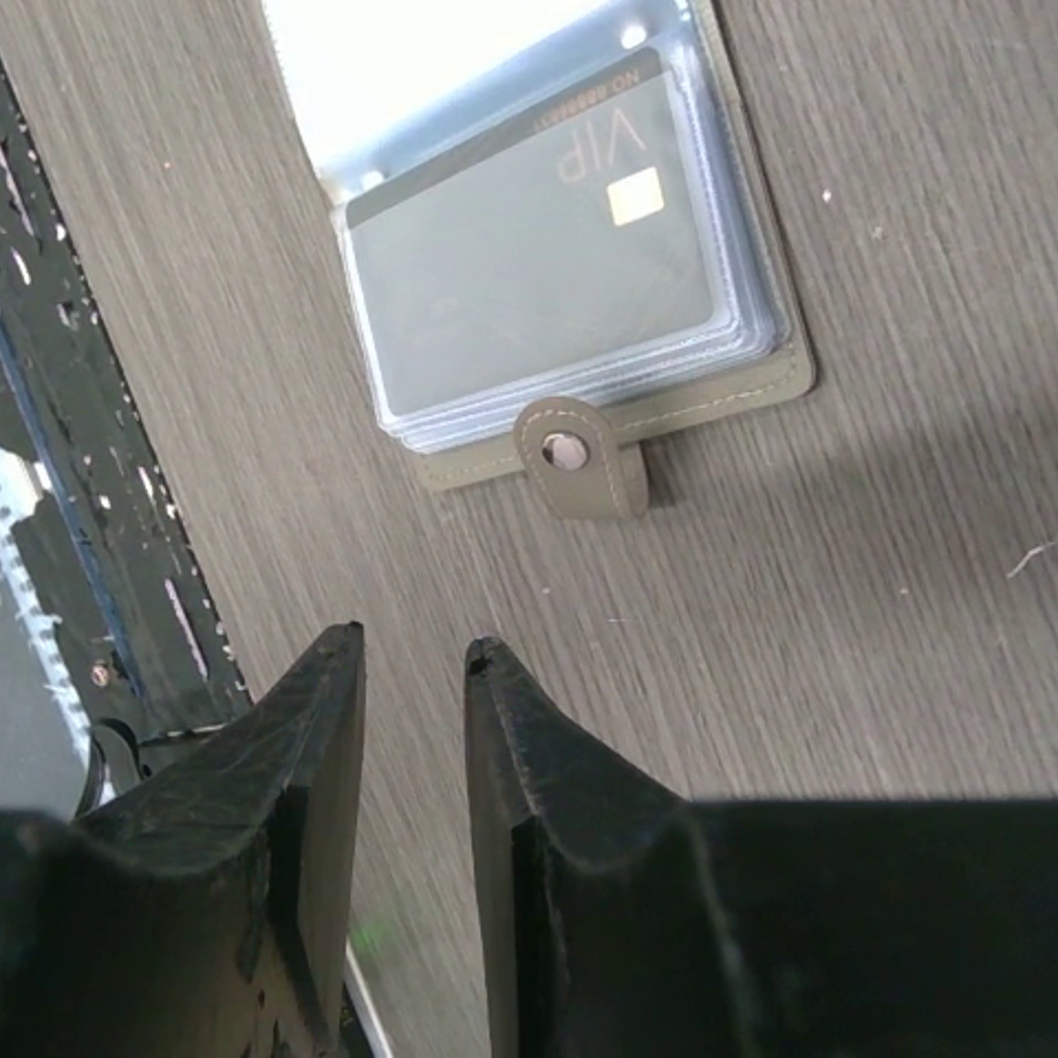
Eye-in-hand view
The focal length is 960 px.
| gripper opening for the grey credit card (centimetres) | 5.3 |
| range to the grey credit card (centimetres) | 20.3 |
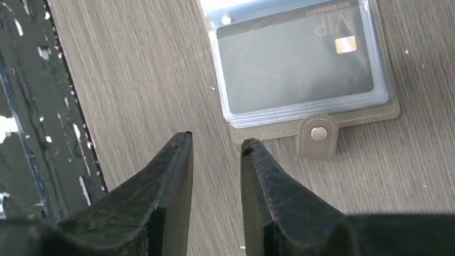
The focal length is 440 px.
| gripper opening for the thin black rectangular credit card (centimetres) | 5.3 |
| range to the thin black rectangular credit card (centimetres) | 25.5 |
